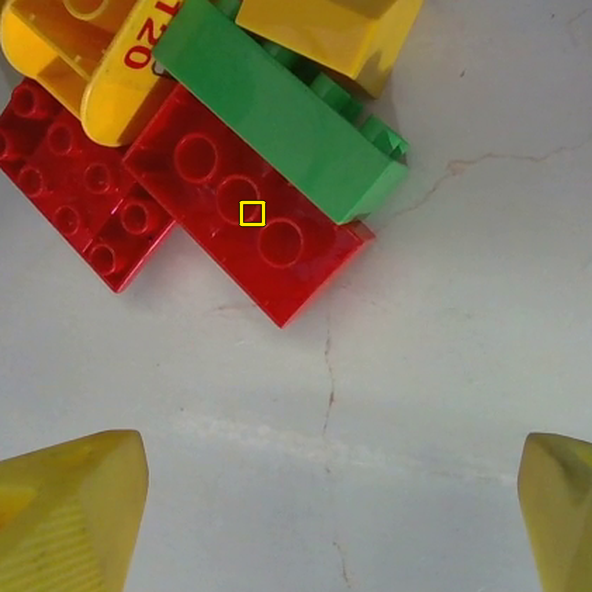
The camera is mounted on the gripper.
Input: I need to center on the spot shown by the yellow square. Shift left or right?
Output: left
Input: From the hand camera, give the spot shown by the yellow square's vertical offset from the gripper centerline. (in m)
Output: up: 0.019
